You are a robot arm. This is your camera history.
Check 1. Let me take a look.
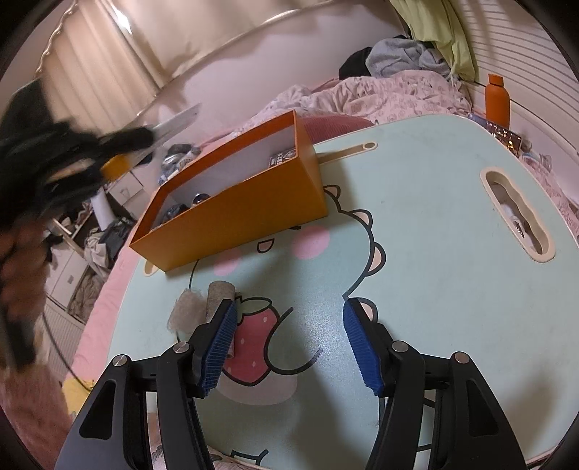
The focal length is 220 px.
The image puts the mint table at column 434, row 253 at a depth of one hundred thirty-two millimetres.
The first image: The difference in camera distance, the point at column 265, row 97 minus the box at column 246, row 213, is eight hundred ninety-six millimetres.
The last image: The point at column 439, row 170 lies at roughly one hundred sixty-five millimetres from the camera.
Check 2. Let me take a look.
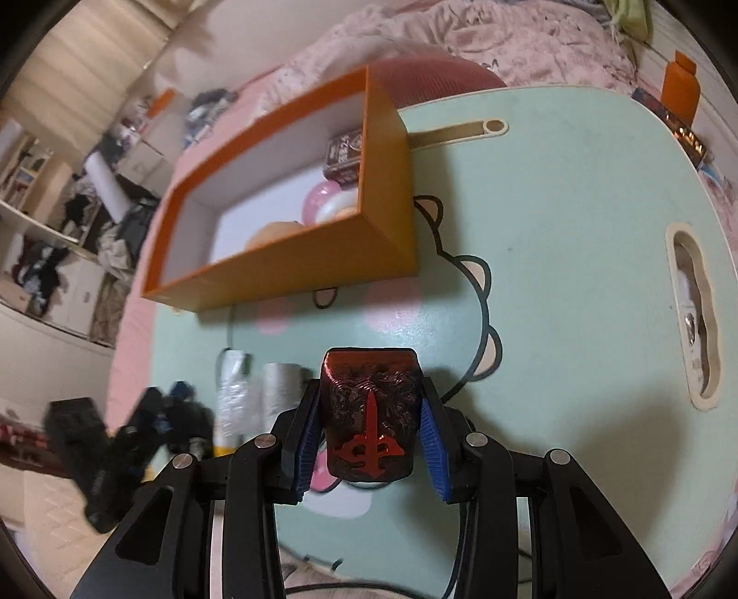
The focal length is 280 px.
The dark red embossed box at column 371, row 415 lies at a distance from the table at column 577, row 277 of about one hundred nineteen millimetres.
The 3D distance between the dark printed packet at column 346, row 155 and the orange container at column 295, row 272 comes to ninety-eight millimetres.
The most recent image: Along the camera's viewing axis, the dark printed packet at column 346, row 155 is one hundred eighty-three millimetres out.
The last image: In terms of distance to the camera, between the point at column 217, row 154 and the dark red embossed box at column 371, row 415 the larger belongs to the point at column 217, row 154.
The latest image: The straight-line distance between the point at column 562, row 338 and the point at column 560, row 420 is thirty-nine millimetres.
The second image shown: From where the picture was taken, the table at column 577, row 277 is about one hundred fourteen millimetres away.
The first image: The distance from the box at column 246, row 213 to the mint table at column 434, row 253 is one hundred fifty-five millimetres.
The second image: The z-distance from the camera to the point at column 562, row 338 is one hundred fourteen millimetres.
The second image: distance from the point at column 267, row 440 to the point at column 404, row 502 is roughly ninety-seven millimetres
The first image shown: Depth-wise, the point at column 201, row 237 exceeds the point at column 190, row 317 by thirty-nine millimetres.
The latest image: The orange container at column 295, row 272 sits one hundred sixty-four millimetres from the camera.
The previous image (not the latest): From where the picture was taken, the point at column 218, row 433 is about one hundred twenty-two millimetres away.
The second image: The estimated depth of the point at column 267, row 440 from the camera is seventy-eight millimetres.
